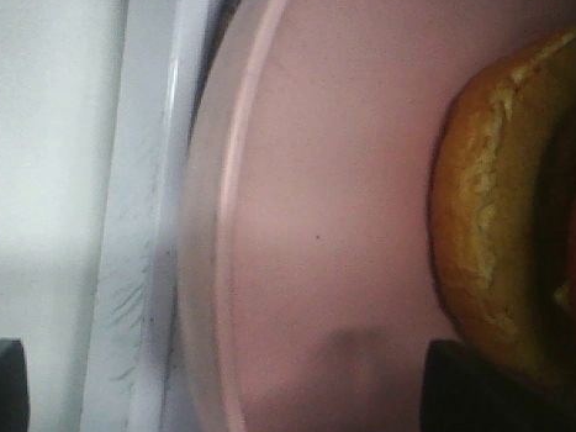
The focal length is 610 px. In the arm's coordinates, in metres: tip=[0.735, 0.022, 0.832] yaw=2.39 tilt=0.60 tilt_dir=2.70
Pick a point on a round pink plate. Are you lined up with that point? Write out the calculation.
Round pink plate: pixel (327, 257)
Spot straight below the gripper: (166, 341)
Error right in the image: about 0.049 m
Error up in the image: about 0.013 m
Image right, in the arm's axes = (cos(yaw), sin(yaw)) = (cos(2.39), sin(2.39)) = (-0.731, 0.683)
Image up, in the arm's axes = (-sin(yaw), cos(yaw)) = (-0.683, -0.731)
Move = error right * image right + error up * image up = 0.049 * (-0.731, 0.683) + 0.013 * (-0.683, -0.731) = (-0.045, 0.024) m
Target = tip + move = (0.735, 0.022) + (-0.045, 0.024) = (0.690, 0.046) m
Length of the move = sqrt((-0.045)^2 + 0.024^2) = 0.051 m
Lined up (within 0.02 m)? 0.051 >= 0.02, so no
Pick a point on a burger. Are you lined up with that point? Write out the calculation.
Burger: pixel (487, 196)
Spot straight below the gripper: (166, 341)
Error right in the image: about 0.094 m
Error up in the image: about 0.028 m
Image right, in the arm's axes = (cos(yaw), sin(yaw)) = (cos(2.39), sin(2.39)) = (-0.731, 0.683)
Image up, in the arm's axes = (-sin(yaw), cos(yaw)) = (-0.683, -0.731)
Move = error right * image right + error up * image up = 0.094 * (-0.731, 0.683) + 0.028 * (-0.683, -0.731) = (-0.088, 0.044) m
Target = tip + move = (0.735, 0.022) + (-0.088, 0.044) = (0.647, 0.066) m
Length of the move = sqrt((-0.088)^2 + 0.044^2) = 0.098 m
Lined up (within 0.02 m)? 0.098 >= 0.02, so no
